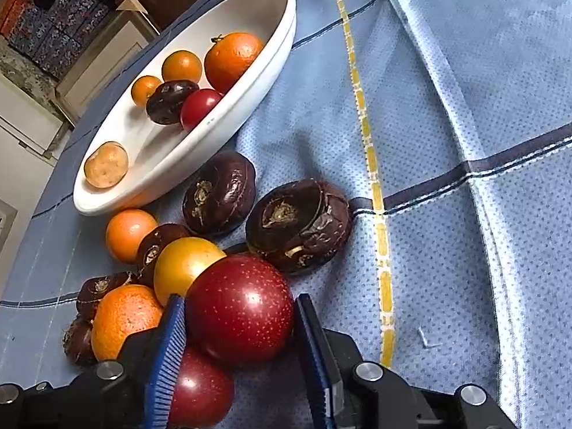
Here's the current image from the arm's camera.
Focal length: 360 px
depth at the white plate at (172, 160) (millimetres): 191
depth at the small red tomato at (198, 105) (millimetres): 219
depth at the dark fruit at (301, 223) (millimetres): 128
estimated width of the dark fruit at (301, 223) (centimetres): 4
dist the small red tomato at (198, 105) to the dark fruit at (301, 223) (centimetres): 13
